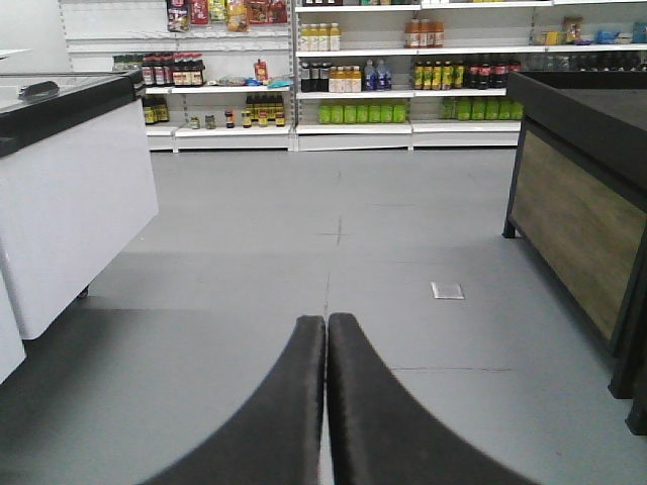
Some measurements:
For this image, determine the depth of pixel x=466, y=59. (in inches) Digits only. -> 149
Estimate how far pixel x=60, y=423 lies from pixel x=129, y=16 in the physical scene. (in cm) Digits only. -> 344
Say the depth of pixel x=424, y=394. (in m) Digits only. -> 1.43
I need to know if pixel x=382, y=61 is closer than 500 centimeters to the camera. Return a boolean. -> True
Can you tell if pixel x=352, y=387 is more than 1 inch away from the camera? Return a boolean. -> True
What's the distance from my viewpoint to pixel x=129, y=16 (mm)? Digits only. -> 3914
